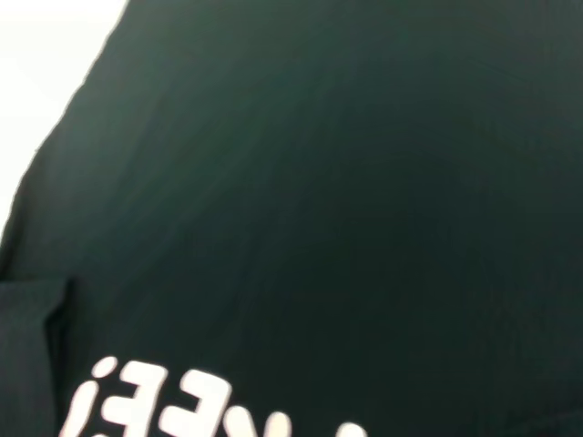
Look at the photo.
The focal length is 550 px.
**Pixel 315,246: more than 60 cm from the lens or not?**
No

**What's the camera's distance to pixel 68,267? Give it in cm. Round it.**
38 cm

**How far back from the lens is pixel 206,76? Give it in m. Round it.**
0.44 m

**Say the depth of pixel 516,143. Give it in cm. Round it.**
28 cm

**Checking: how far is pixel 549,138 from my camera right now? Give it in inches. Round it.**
11 in

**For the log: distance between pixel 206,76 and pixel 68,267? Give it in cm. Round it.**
18 cm

